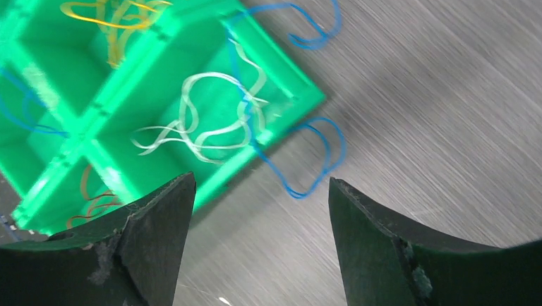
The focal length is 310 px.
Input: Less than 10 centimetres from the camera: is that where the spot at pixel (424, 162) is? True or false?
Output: False
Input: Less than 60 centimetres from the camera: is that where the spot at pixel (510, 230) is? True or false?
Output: True
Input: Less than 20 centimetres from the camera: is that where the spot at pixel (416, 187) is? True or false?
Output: False
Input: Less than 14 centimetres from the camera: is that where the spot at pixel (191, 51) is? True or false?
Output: False
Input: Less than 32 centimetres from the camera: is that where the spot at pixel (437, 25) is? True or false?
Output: True
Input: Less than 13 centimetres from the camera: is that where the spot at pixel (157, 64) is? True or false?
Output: False
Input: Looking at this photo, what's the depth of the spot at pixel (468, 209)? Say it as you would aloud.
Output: Twenty-seven centimetres
